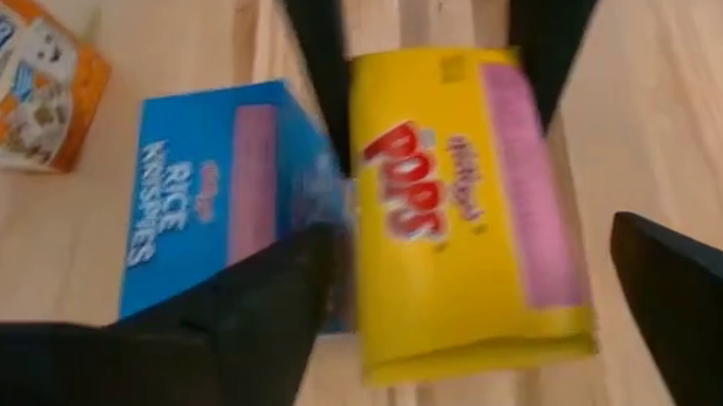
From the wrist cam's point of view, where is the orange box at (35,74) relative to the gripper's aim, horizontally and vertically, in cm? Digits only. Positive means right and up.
[-20.9, +1.1]
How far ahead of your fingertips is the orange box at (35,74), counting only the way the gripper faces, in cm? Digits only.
13.5
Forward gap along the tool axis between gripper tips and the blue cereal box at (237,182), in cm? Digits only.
1.8
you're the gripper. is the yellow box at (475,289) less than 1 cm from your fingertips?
No
